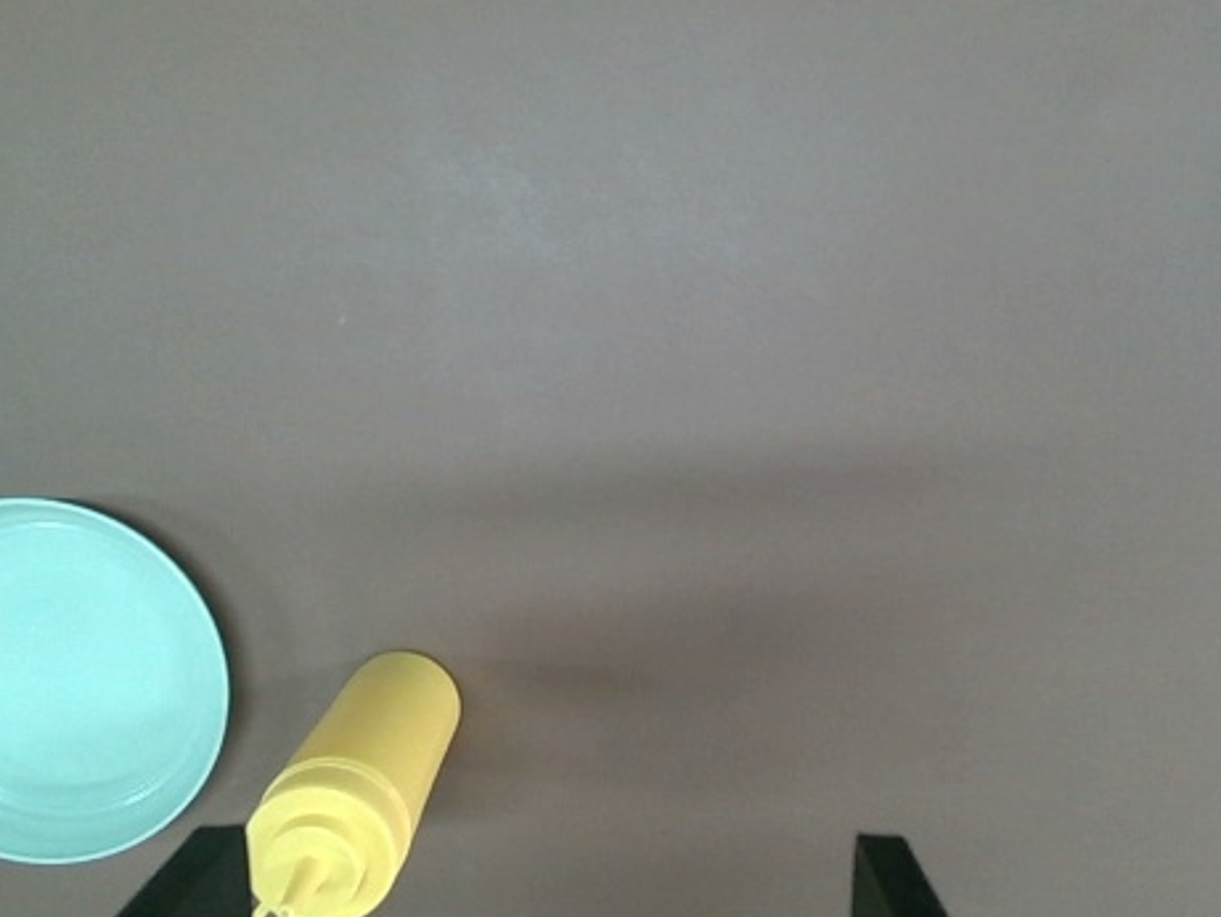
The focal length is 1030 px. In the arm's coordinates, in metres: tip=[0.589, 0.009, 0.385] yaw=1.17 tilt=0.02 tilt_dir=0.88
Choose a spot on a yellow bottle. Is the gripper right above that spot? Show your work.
Yellow bottle: pixel (332, 828)
Going straight down, the gripper lands at: (589, 505)
Error right in the picture ≈ -0.097 m
Error up in the picture ≈ -0.100 m
Picture right, in the arm's axes = (cos(yaw), sin(yaw)) = (cos(1.17), sin(1.17)) = (0.390, 0.921)
Picture up, in the arm's axes = (-sin(yaw), cos(yaw)) = (-0.921, 0.390)
Move = error right × picture right + error up × picture up = -0.097 × (0.390, 0.921) + (-0.100) × (-0.921, 0.390) = (0.054, -0.128) m
Goal = tip + move = (0.589, 0.009) + (0.054, -0.128) = (0.643, -0.119) m
Distance to move = √(0.054² + (-0.128)²) = 0.139 m
Lined up (within 0.02 m)? 0.139 ≥ 0.02, so no
